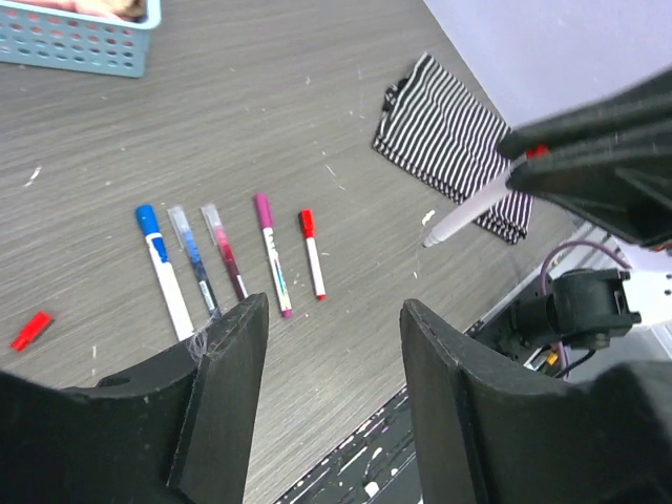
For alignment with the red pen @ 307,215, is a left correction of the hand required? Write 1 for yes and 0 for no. 1
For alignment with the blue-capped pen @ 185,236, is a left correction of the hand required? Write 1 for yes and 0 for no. 1
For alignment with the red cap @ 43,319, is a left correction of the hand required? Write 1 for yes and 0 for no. 1
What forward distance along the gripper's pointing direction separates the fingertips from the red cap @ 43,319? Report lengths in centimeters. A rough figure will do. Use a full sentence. In the gripper's forward direction, the gap from the tips to the red cap @ 43,319 measures 9 cm.
